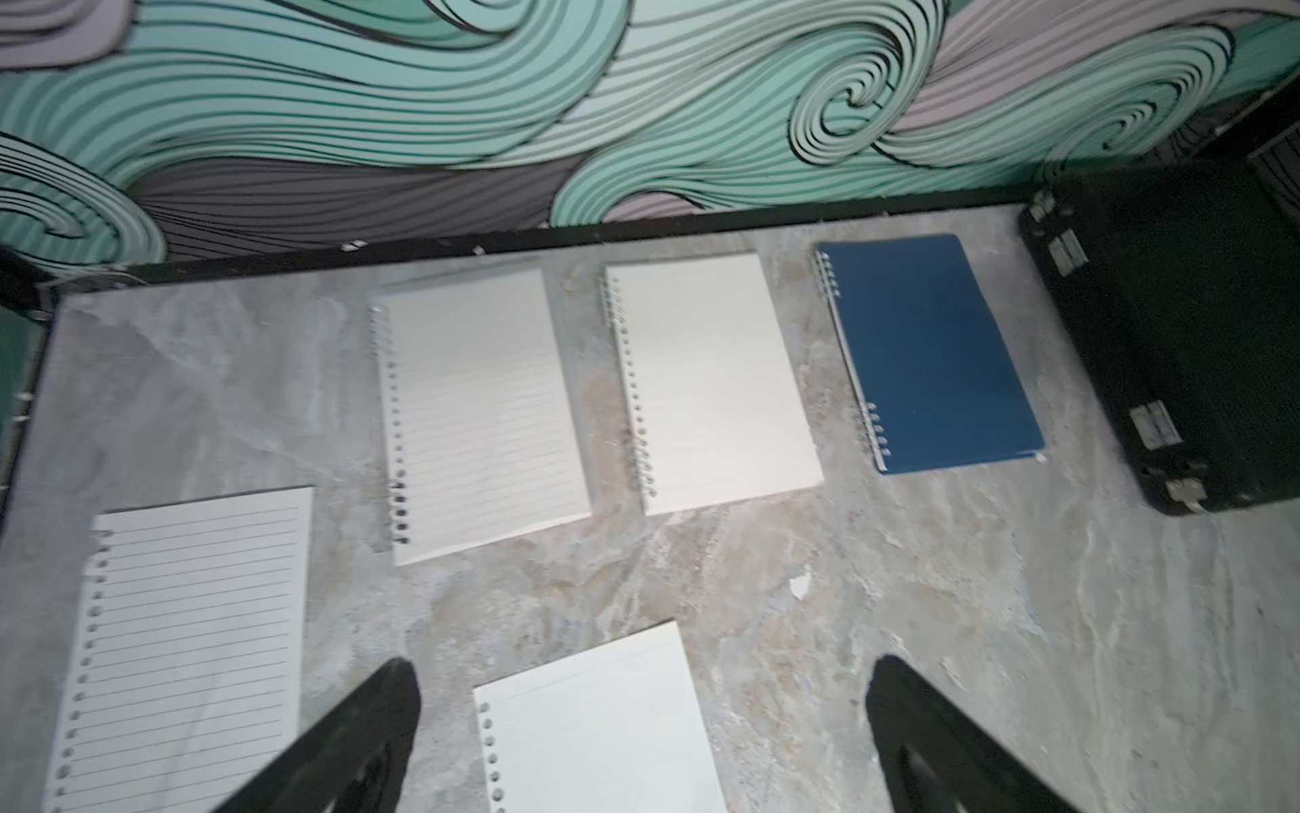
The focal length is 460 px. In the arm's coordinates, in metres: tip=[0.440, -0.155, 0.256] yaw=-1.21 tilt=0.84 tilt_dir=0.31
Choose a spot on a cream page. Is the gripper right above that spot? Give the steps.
Cream page: at (598, 732)
Where the gripper would land: (619, 622)
Error right in the picture ~ -0.013 m
Error up in the picture ~ -0.063 m
Picture right, in the arm's axes = (cos(yaw), sin(yaw)) = (cos(-1.21), sin(-1.21)) = (0.353, -0.936)
Picture up, in the arm's axes = (-sin(yaw), cos(yaw)) = (0.936, 0.353)
Move = error right * picture right + error up * picture up = -0.013 * (0.353, -0.936) + (-0.063) * (0.936, 0.353) = (-0.064, -0.010) m
Goal = tip + move = (0.440, -0.155) + (-0.064, -0.010) = (0.376, -0.165) m
Length of the move = sqrt((-0.064)**2 + (-0.010)**2) = 0.065 m
Lined up (within 0.02 m)? 0.065 >= 0.02, so no
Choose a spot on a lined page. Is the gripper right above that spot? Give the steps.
Lined page: at (190, 634)
Where the gripper would land: (619, 622)
Error right in the picture ~ -0.295 m
Error up in the picture ~ -0.006 m
Picture right, in the arm's axes = (cos(yaw), sin(yaw)) = (cos(-1.21), sin(-1.21)) = (0.353, -0.936)
Picture up, in the arm's axes = (-sin(yaw), cos(yaw)) = (0.936, 0.353)
Move = error right * picture right + error up * picture up = -0.295 * (0.353, -0.936) + (-0.006) * (0.936, 0.353) = (-0.110, 0.274) m
Goal = tip + move = (0.440, -0.155) + (-0.110, 0.274) = (0.330, 0.119) m
Length of the move = sqrt((-0.110)**2 + 0.274**2) = 0.295 m
Lined up (within 0.02 m)? 0.295 >= 0.02, so no
